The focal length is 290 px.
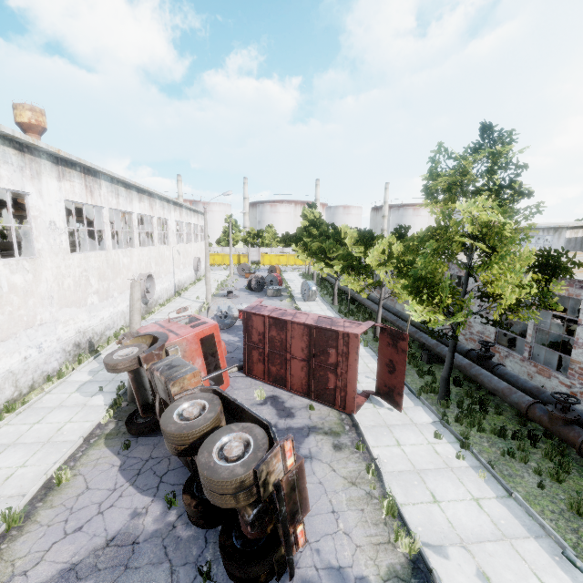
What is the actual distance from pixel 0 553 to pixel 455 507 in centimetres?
994

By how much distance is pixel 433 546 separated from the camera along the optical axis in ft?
20.1

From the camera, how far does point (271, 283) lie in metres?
34.6

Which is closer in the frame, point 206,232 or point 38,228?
point 38,228

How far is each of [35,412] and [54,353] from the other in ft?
11.1

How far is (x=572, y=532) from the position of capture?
6512 mm

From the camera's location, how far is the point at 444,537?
20.8ft

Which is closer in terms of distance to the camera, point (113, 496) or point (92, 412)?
point (113, 496)

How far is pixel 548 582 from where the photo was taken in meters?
5.55

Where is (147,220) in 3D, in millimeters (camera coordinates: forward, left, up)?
(46875, 23218, 11353)

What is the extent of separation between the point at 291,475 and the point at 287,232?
7230 cm

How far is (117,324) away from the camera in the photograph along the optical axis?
19.0m

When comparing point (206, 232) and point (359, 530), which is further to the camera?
point (206, 232)

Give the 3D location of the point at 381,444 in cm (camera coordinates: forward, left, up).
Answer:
(922, -284, -483)

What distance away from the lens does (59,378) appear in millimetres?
13008

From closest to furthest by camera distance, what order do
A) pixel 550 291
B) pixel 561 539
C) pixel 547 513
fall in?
pixel 561 539 < pixel 547 513 < pixel 550 291

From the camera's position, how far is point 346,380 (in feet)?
34.7

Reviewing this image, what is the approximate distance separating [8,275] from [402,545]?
14983mm

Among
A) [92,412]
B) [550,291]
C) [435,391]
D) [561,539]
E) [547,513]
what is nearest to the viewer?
[561,539]

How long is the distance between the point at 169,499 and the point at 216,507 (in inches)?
55.6

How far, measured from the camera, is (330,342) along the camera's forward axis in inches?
423

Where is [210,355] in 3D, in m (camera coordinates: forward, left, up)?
(12.30, 3.40, -2.71)

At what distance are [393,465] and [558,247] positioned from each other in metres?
39.2
